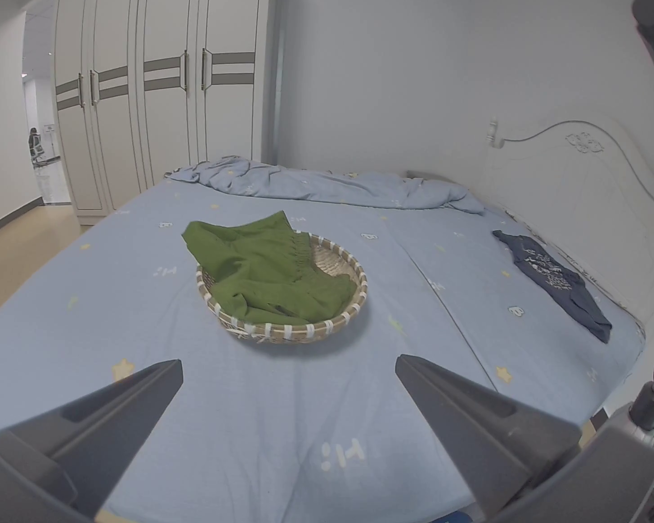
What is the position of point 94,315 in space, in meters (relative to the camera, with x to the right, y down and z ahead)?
(-0.399, 0.104, 0.277)

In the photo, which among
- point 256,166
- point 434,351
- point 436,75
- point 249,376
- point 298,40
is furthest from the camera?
point 436,75

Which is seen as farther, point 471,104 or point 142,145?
point 471,104

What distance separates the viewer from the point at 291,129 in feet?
5.395

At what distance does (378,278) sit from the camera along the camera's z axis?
0.525 m

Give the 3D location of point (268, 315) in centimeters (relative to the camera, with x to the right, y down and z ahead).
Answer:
(-7.2, 6.9, 28.2)

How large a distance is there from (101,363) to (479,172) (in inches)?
82.29

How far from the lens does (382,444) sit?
238 mm

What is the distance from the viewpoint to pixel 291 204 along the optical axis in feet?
2.720

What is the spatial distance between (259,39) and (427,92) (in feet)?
4.671

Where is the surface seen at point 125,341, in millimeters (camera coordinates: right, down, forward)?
(-303, 129, 264)

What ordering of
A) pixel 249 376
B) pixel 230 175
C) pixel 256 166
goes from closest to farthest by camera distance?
pixel 249 376 < pixel 230 175 < pixel 256 166

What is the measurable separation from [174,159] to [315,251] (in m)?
1.298

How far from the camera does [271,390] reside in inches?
10.74

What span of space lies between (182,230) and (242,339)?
419 millimetres

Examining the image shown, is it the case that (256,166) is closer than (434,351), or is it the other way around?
(434,351)

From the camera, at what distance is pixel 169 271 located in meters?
0.420

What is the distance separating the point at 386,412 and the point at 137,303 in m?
0.438

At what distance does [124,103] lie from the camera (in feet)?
2.926

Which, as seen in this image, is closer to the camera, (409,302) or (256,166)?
(409,302)

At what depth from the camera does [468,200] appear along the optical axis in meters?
1.154

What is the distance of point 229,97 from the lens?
104.2cm

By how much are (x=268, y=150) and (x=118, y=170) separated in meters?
1.142
